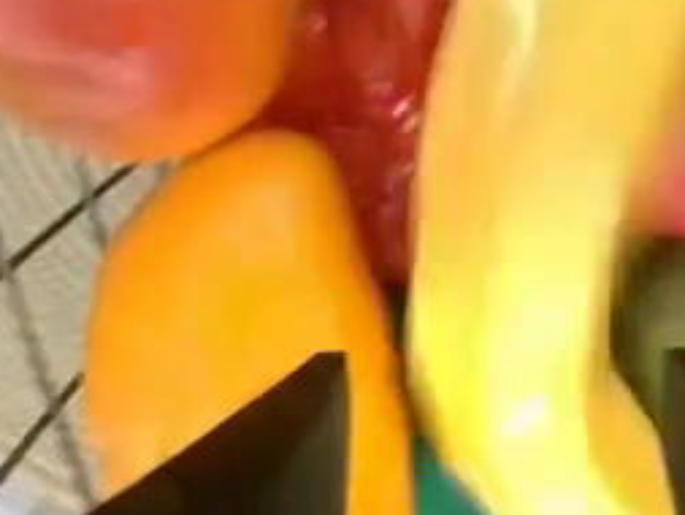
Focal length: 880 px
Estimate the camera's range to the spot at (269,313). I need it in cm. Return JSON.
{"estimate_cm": 14.1}

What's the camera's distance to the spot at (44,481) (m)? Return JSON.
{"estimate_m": 0.299}

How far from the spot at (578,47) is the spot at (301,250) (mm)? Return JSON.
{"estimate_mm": 53}

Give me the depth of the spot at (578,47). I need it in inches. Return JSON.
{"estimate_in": 4.7}

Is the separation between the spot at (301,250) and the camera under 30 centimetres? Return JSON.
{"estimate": true}

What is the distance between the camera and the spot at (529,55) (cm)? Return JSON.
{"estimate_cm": 12.2}

